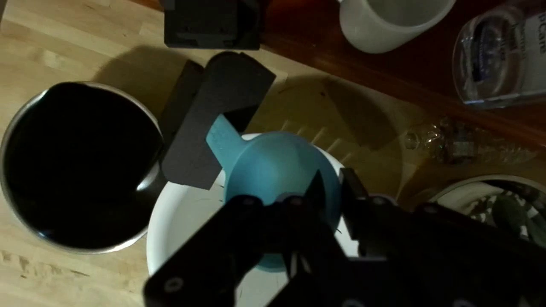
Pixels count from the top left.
measured depth of pixel (477,140): 464 millimetres
the colander at (174,213) distance from viewpoint: 377 millimetres
deeper of pixel (524,36) and the spoon at (277,166): pixel (524,36)
estimated depth of pixel (288,48): 358 millimetres
